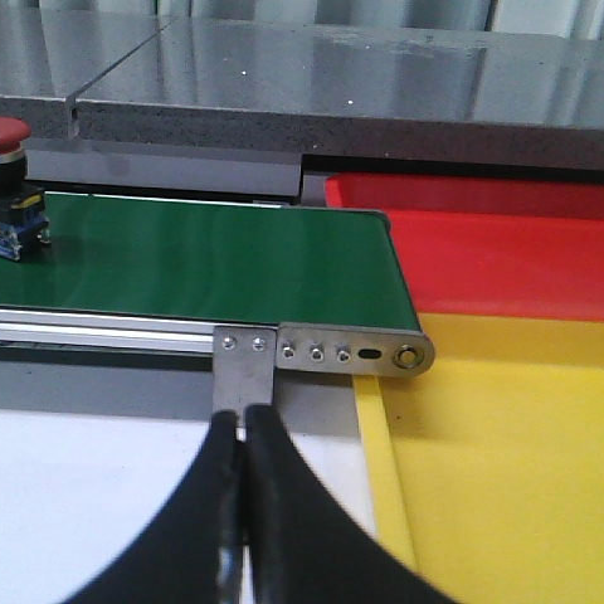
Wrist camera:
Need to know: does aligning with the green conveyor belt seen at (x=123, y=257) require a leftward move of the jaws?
Yes
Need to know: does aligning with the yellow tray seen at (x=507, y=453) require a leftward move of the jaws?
No
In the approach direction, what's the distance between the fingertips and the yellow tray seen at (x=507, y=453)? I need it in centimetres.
Around 18.8 centimetres forward.
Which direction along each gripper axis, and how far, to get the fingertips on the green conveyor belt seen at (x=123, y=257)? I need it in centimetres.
Move the gripper 7.5 centimetres left, 4.4 centimetres down and 26.1 centimetres forward.
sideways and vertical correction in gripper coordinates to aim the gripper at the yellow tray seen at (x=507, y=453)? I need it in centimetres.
In the tool frame, pointing the fingers straight at the yellow tray seen at (x=507, y=453) calls for a shift of 14.1 centimetres right and 13.2 centimetres down.
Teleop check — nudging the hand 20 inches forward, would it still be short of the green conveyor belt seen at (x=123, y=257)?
No
